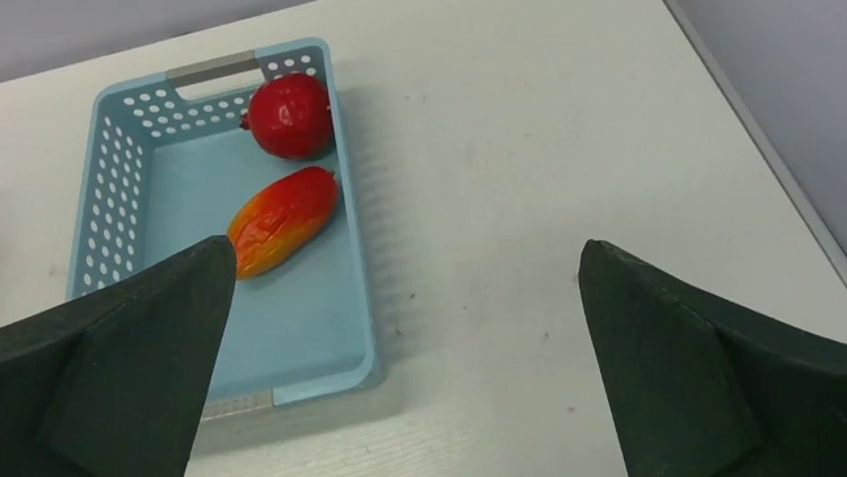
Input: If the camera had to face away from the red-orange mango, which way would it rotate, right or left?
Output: right
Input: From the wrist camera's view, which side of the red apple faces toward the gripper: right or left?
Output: right
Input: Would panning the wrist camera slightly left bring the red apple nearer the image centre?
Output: yes
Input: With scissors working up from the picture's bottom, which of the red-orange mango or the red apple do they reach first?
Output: the red-orange mango
